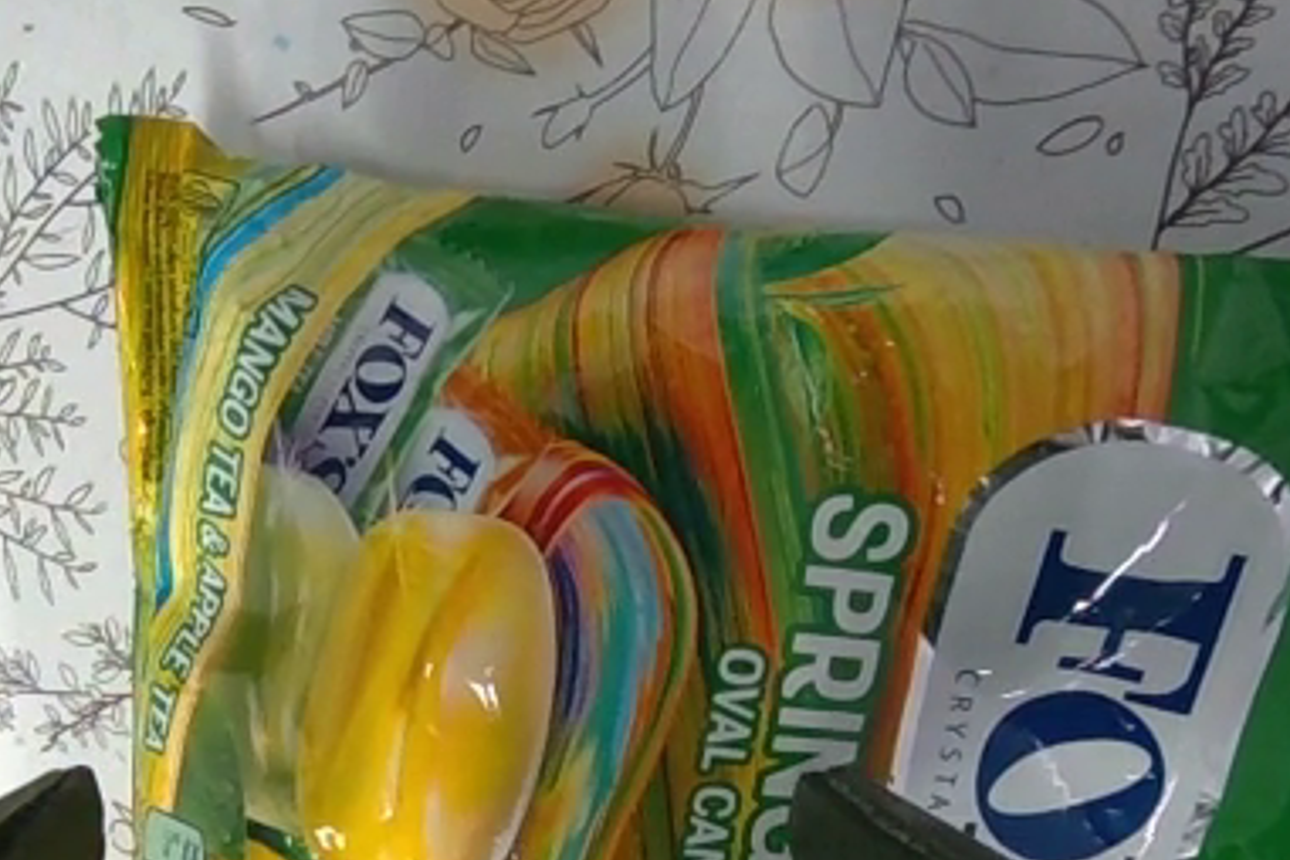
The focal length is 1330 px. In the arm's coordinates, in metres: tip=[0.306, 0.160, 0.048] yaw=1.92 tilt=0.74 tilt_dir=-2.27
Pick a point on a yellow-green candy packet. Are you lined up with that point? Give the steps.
Yellow-green candy packet: at (712, 685)
Spot straight below the gripper: (468, 780)
Gap right in the image ≈ 0.026 m
Gap up in the image ≈ 0.012 m
Image right, in the arm's axes = (cos(yaw), sin(yaw)) = (cos(1.92), sin(1.92)) = (-0.342, 0.940)
Image up, in the arm's axes = (-sin(yaw), cos(yaw)) = (-0.940, -0.342)
Move = gap right * image right + gap up * image up = 0.026 * (-0.342, 0.940) + 0.012 * (-0.940, -0.342) = (-0.020, 0.020) m
New position = tip + move = (0.306, 0.160) + (-0.020, 0.020) = (0.286, 0.180) m
Length of the move = sqrt((-0.020)^2 + 0.020^2) = 0.028 m
Lined up (within 0.02 m)? 0.028 >= 0.02, so no
